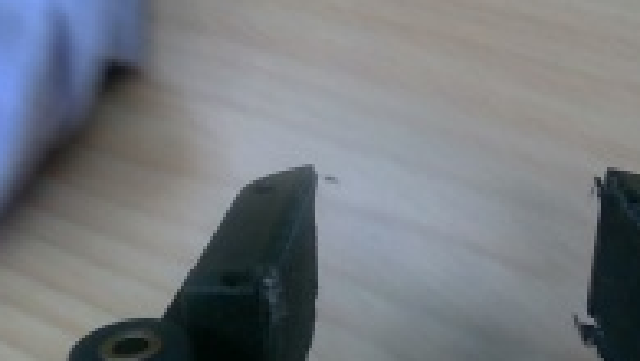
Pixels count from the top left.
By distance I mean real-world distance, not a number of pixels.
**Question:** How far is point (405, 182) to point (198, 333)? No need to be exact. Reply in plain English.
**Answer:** Just about 79 mm.

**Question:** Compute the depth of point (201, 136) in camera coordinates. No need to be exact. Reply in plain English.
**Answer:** The camera is 160 mm from point (201, 136).

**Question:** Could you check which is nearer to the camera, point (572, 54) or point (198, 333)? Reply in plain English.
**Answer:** It's point (198, 333).

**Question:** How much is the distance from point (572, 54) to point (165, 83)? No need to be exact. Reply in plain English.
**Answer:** ~93 mm

